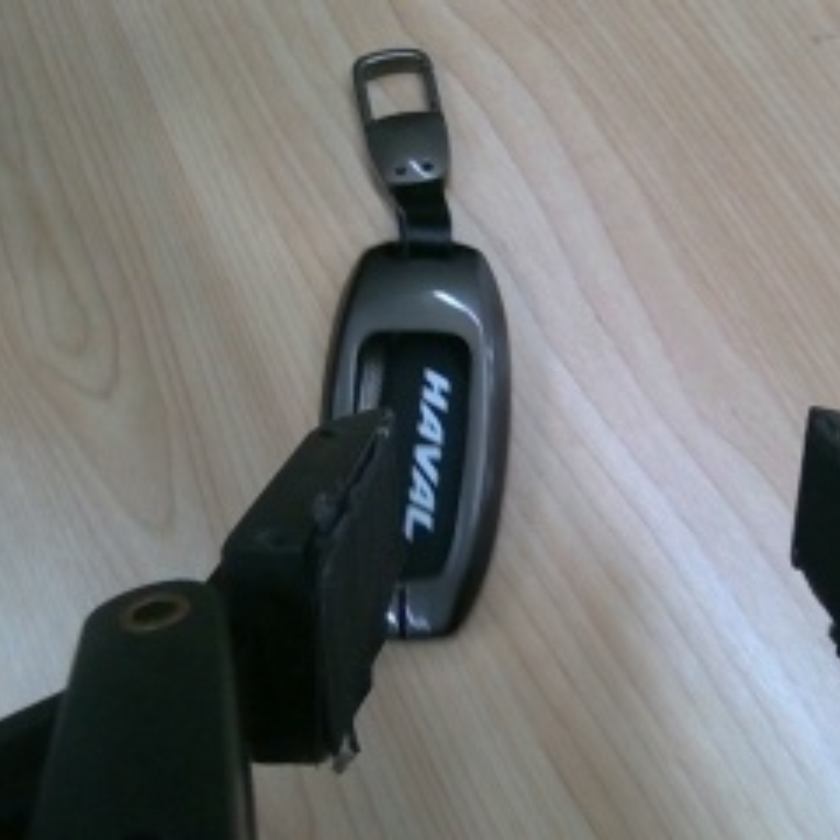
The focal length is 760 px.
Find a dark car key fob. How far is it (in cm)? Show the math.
Pixel: (418, 351)
Endpoints: (334, 343), (505, 343)
Size in pixels = 505 - 334 = 171 px
Physical size ≈ 3.7 cm
Distance from the camera = focal length × physical size / size in pixels = 760 × 3.7 / 171 = 16.4 cm
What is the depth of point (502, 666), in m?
0.169
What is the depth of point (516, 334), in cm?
18.7
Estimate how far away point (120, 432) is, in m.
0.180
